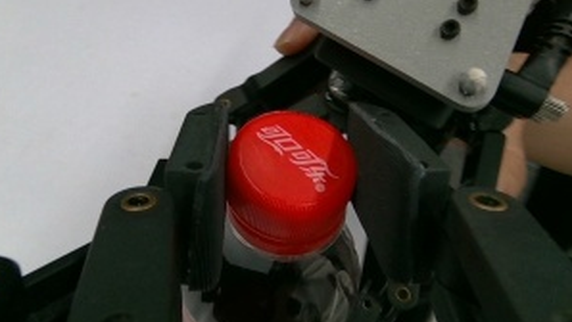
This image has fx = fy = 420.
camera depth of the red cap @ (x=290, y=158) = 9cm
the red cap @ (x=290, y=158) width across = 3cm
